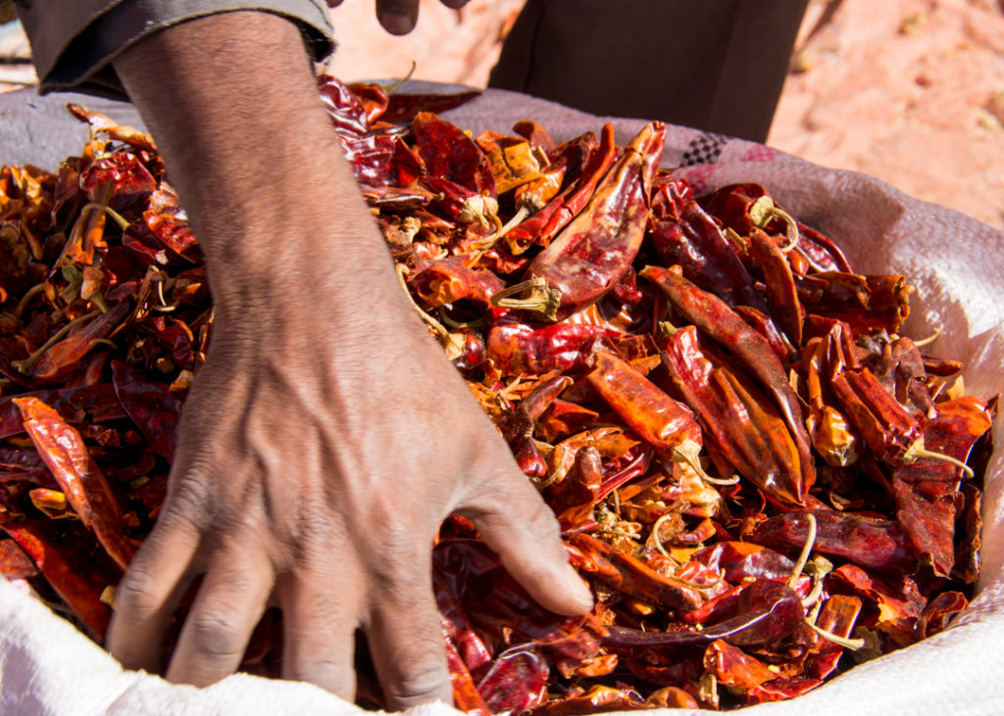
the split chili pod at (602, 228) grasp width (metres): 0.026
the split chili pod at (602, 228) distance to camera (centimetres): 37.5
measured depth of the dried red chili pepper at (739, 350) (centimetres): 35.0
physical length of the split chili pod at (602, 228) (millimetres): 85
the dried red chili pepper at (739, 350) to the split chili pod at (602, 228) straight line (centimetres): 7.1
